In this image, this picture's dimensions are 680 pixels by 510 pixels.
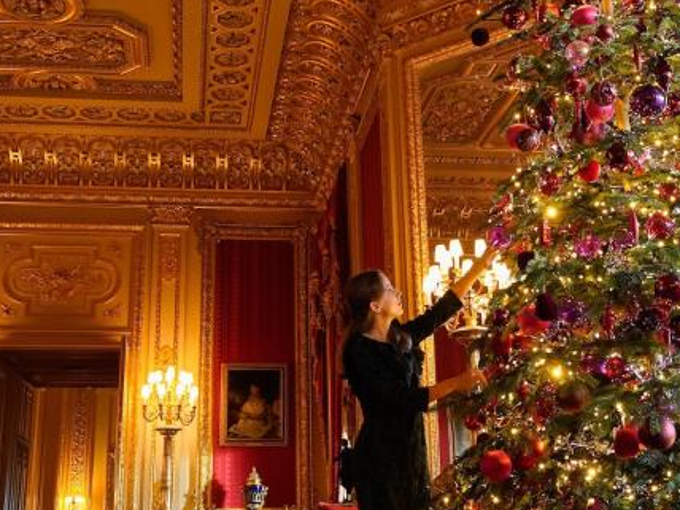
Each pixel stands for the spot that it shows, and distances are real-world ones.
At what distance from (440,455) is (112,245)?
511 cm

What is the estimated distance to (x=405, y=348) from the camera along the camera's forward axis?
10.4 ft

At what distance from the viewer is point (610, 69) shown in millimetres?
3253

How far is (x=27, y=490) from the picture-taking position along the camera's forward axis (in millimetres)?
13695

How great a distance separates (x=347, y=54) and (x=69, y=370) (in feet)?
17.5

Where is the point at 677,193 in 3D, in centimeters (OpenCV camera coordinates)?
(102, -19, 304)

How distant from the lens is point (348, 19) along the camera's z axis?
7.87m

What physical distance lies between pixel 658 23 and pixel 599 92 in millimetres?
396

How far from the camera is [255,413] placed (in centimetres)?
1003

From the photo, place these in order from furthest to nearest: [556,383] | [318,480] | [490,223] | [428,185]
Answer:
[318,480] → [428,185] → [490,223] → [556,383]

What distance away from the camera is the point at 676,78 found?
3.28 m

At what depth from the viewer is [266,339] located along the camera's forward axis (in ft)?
33.8

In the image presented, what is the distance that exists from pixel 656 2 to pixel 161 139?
24.6 feet

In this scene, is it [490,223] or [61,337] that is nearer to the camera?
[490,223]

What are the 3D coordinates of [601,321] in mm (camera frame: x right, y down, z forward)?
(769, 193, 2982)

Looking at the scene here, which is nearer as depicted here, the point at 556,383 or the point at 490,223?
the point at 556,383

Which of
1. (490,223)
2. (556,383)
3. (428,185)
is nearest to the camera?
(556,383)

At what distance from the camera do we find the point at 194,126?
9996mm

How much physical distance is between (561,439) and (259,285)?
25.5 ft

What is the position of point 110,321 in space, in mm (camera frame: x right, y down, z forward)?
(-2401, 691, 10108)

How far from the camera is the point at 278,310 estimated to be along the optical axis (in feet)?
34.2

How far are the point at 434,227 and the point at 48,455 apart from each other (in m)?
10.4

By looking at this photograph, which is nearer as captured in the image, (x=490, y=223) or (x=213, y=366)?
(x=490, y=223)
